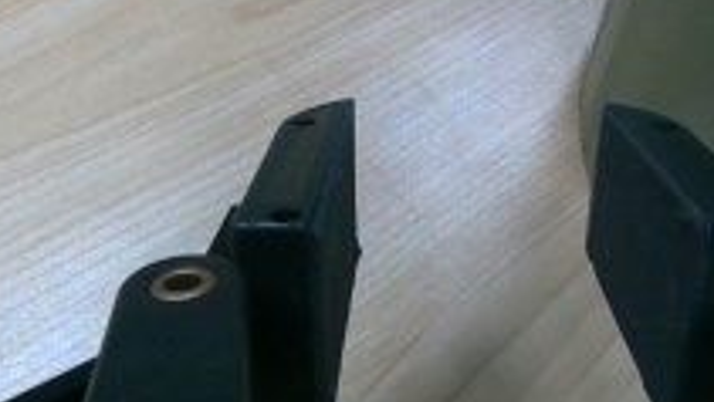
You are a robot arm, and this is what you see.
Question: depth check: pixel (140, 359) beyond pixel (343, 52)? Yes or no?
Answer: no

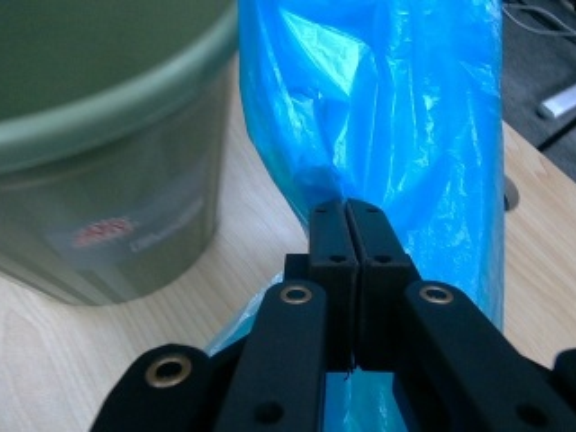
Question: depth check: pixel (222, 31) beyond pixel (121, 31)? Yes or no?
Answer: no

